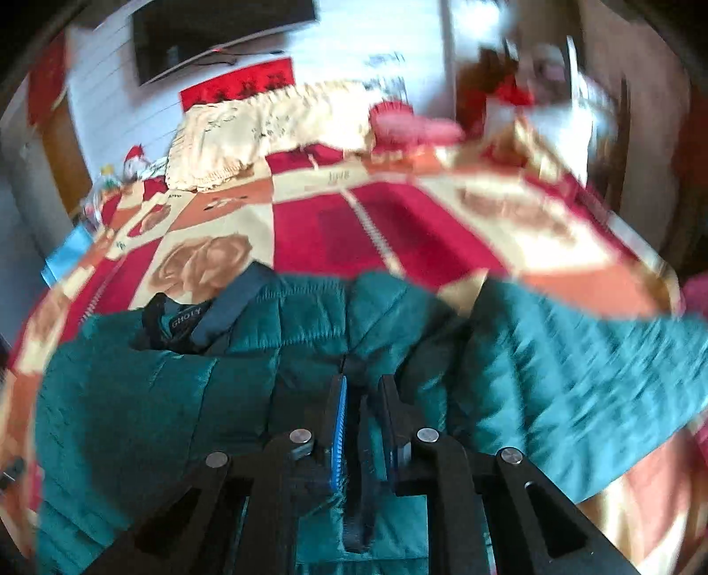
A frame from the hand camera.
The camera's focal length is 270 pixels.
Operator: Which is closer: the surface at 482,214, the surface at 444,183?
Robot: surface at 482,214
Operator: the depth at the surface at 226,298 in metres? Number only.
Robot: 0.225
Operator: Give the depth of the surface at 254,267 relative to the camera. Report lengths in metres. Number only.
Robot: 0.250
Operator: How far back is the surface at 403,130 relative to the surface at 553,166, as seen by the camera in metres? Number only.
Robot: 0.248
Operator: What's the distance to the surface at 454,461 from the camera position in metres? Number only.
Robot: 0.063
